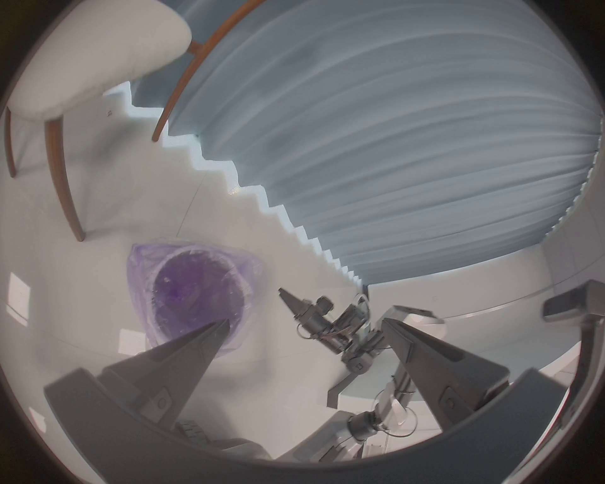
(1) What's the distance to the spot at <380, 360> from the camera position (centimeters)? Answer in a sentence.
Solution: The spot at <380, 360> appears at a camera distance of 161.0 centimeters.
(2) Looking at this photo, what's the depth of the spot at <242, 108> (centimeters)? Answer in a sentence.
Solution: Along the camera's viewing axis, the spot at <242, 108> is 44.1 centimeters out.
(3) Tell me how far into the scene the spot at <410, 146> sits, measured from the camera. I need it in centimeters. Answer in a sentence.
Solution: In this image, the depth of the spot at <410, 146> is roughly 50.6 centimeters.
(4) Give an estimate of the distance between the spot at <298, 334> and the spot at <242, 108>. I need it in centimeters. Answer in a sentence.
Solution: The distance of the spot at <298, 334> from the spot at <242, 108> is about 110.1 centimeters.
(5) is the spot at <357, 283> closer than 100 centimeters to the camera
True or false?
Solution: false
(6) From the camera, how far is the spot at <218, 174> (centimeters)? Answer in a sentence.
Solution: From the lens, the spot at <218, 174> is about 65.8 centimeters away.
